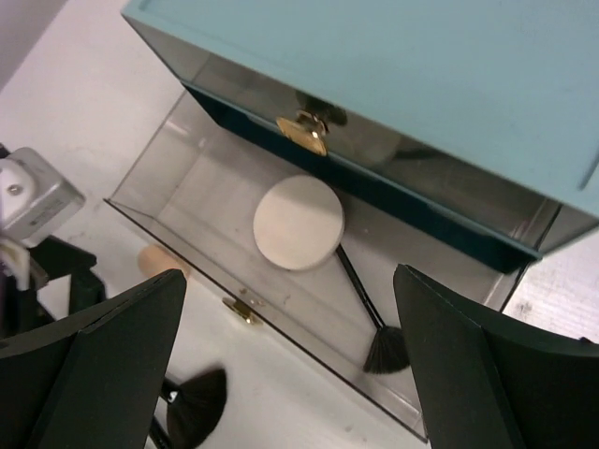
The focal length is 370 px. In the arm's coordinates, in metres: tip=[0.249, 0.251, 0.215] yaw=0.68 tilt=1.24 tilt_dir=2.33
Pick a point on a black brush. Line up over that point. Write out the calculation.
Black brush: at (385, 352)
Spot straight below the gripper: (351, 322)
Gap right in the picture ≈ 0.027 m
Gap up in the picture ≈ -0.026 m
Picture right, in the arm's axes = (cos(yaw), sin(yaw)) = (cos(0.68), sin(0.68)) = (0.778, 0.629)
Picture up, in the arm's axes = (-sin(yaw), cos(yaw)) = (-0.629, 0.778)
Move = gap right × picture right + gap up × picture up = 0.027 × (0.778, 0.629) + (-0.026) × (-0.629, 0.778) = (0.037, -0.003) m
New position = tip + move = (0.249, 0.251) + (0.037, -0.003) = (0.286, 0.248) m
Length of the move = √(0.037² + (-0.003)²) = 0.037 m
Lined up before the move (within 0.02 m)? 0.037 ≥ 0.02, so no
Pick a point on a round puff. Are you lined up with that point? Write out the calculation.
Round puff: at (298, 223)
Spot straight below the gripper: (351, 322)
Gap right in the picture ≈ -0.040 m
Gap up in the picture ≈ 0.088 m
Picture right, in the arm's axes = (cos(yaw), sin(yaw)) = (cos(0.68), sin(0.68)) = (0.778, 0.629)
Picture up, in the arm's axes = (-sin(yaw), cos(yaw)) = (-0.629, 0.778)
Move = gap right × picture right + gap up × picture up = -0.040 × (0.778, 0.629) + 0.088 × (-0.629, 0.778) = (-0.086, 0.043) m
New position = tip + move = (0.249, 0.251) + (-0.086, 0.043) = (0.163, 0.294) m
Length of the move = √((-0.086)² + 0.043²) = 0.096 m
Lined up (within 0.02 m)? 0.096 ≥ 0.02, so no
